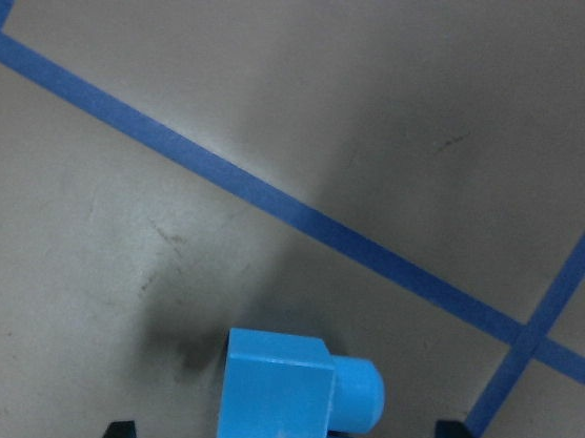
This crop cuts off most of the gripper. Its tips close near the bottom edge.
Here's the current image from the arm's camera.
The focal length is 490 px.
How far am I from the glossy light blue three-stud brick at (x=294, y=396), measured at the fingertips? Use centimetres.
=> 1.1 centimetres
